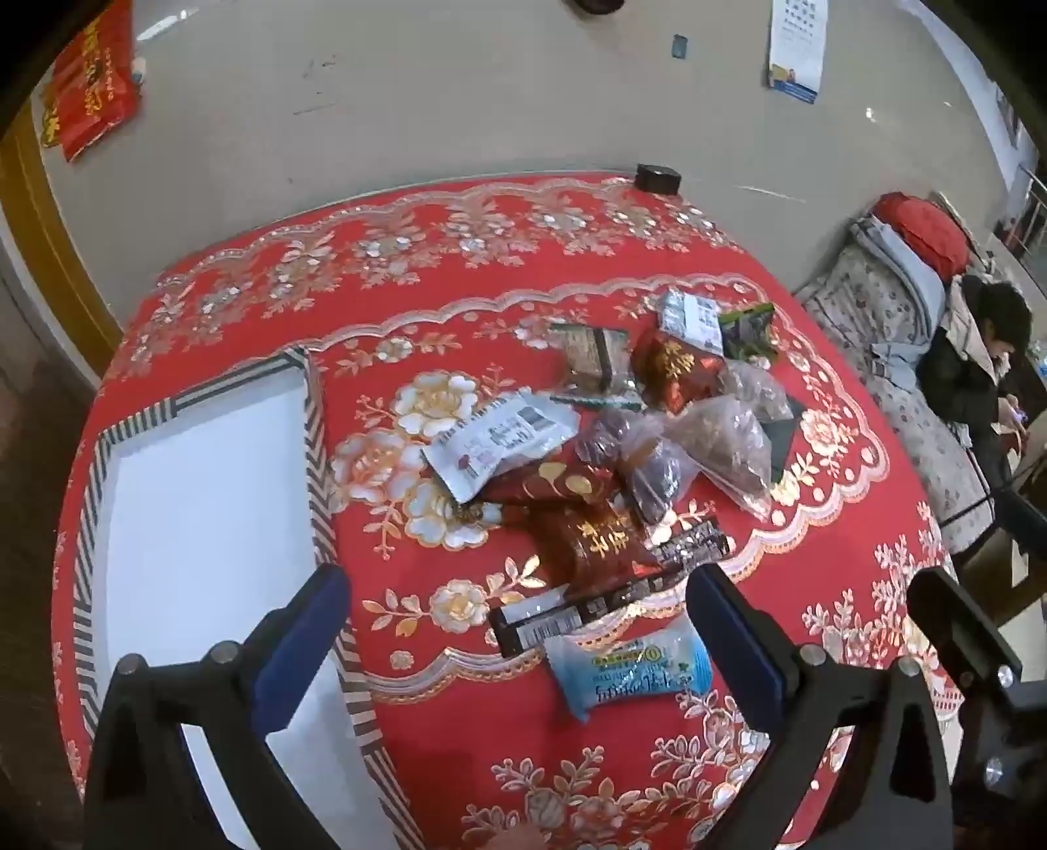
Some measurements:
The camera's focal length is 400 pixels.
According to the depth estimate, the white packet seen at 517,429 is 22.2 cm from the camera.
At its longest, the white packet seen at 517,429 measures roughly 8.2 cm.
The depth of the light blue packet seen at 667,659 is 16.6 cm.
